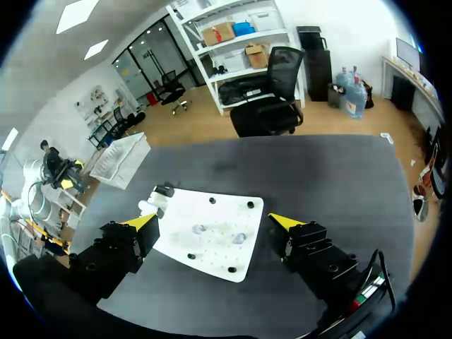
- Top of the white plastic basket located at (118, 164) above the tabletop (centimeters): 7.8
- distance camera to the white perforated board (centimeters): 25.4
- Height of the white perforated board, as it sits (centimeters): 1.7
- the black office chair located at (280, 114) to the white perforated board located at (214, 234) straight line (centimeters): 100.9
